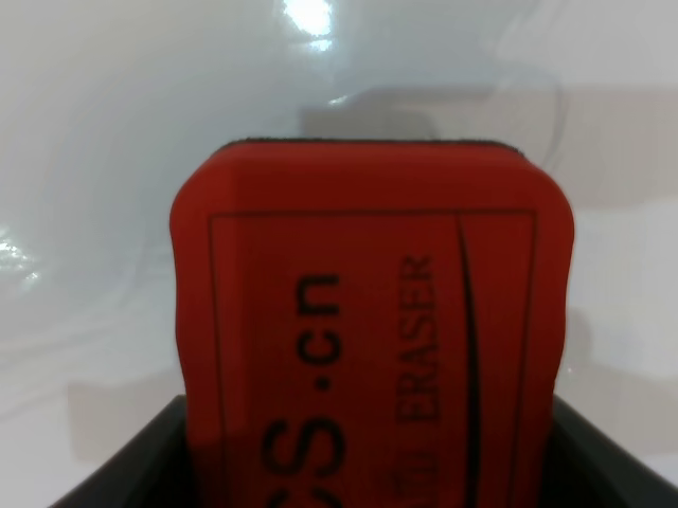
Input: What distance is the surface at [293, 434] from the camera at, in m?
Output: 0.090 meters.
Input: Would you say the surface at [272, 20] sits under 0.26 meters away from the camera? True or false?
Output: True.
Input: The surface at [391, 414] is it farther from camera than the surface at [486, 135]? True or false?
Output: False.
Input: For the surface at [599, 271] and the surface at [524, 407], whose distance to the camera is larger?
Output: The surface at [599, 271].
